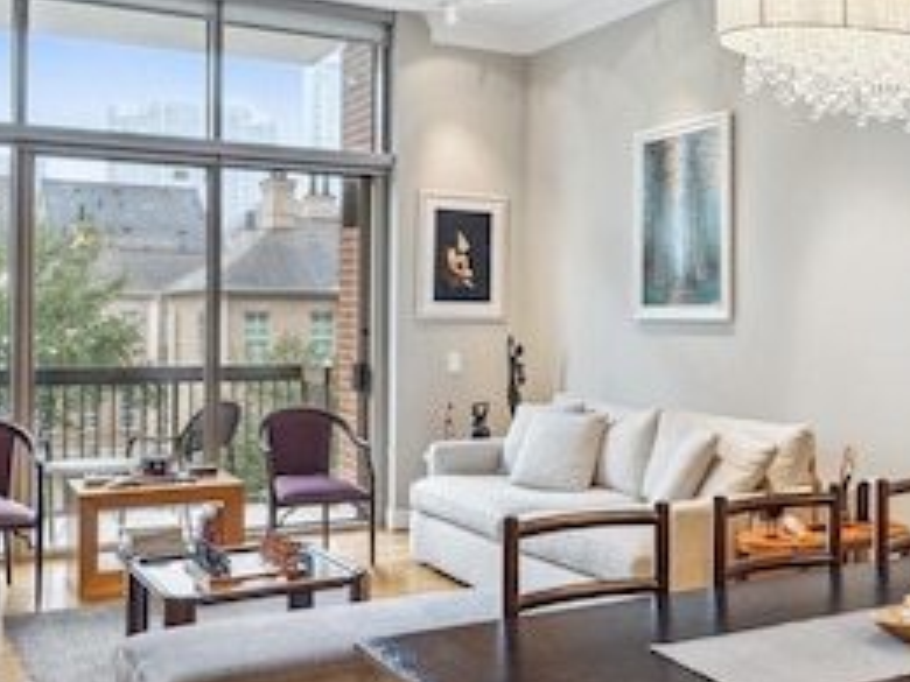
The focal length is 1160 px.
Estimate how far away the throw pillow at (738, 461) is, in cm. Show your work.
Edge pixels: (748, 434), (727, 496)
Real span ≈ 27.8 cm
Span in the image = √((748 - 727)² + (496 - 434)²) = 65 px
Depth = focal length · real span / span in the image = 1160 · 27.8 / 65 = 496.1 cm
